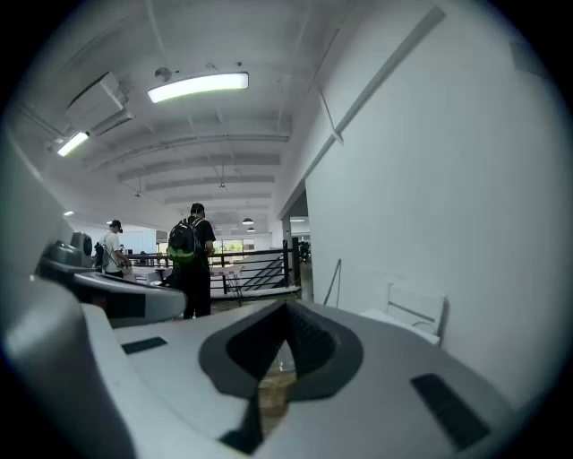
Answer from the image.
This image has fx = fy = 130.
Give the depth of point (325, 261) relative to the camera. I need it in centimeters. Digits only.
148.7

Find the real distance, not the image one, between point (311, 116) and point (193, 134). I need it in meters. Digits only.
2.038

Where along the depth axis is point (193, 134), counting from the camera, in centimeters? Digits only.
182.7

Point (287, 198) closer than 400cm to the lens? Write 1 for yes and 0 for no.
1

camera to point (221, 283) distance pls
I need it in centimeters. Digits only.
261.5

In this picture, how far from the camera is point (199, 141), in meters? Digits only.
1.945

